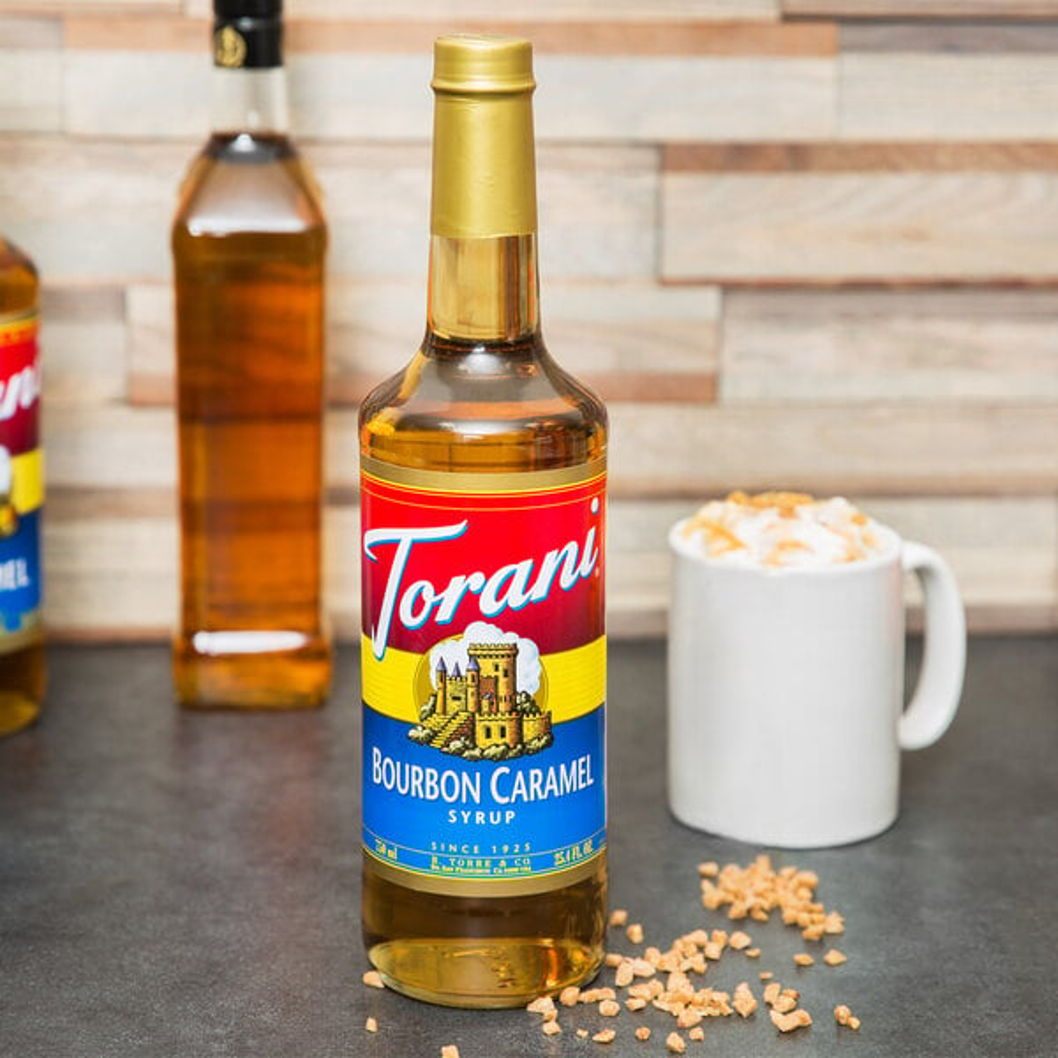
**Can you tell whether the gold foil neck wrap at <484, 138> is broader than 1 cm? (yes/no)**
Yes

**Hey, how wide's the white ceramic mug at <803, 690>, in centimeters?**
~12.0 cm

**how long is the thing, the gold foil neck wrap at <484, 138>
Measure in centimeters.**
~6.0 cm

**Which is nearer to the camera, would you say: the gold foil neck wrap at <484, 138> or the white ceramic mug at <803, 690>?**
The gold foil neck wrap

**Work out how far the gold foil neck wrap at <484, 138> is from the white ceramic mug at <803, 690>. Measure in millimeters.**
~268 mm

